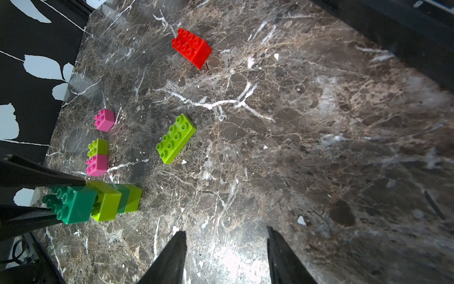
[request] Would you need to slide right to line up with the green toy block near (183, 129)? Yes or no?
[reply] No.
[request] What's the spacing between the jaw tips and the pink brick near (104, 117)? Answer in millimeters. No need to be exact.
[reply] 352 mm.
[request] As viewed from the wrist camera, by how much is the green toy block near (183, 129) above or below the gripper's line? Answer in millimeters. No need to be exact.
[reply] Up by 12 mm.
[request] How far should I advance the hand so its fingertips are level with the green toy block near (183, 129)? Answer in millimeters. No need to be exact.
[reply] 134 mm.
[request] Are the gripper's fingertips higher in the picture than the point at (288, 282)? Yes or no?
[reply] Yes.
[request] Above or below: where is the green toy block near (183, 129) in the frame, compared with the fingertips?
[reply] Above.
